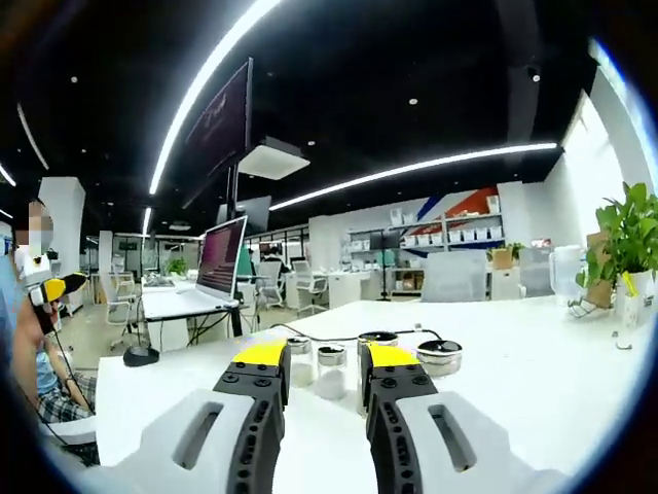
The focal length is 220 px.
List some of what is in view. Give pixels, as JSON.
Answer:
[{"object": "white counter", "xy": [535, 391]}]

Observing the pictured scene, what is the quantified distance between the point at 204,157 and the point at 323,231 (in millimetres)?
5057

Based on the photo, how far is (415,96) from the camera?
206.4 centimetres

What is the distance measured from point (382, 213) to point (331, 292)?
9.371 feet

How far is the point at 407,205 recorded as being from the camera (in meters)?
5.31

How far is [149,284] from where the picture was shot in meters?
1.65

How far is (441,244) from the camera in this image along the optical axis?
4.47 metres

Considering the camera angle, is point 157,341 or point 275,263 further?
point 275,263

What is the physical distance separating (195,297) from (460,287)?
4.593 ft

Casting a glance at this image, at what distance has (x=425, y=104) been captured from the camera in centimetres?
219.0

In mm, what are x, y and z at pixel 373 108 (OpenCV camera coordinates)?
(610, -1799, 2386)

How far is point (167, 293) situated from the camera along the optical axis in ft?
1.96

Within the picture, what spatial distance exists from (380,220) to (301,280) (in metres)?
2.72

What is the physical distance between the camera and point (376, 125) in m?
2.74

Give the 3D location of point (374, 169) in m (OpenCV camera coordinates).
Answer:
(0.950, -1.528, 4.072)

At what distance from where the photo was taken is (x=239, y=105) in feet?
1.54

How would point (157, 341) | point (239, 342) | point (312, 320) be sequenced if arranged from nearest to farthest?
point (239, 342)
point (312, 320)
point (157, 341)

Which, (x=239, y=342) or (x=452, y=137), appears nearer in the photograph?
(x=239, y=342)
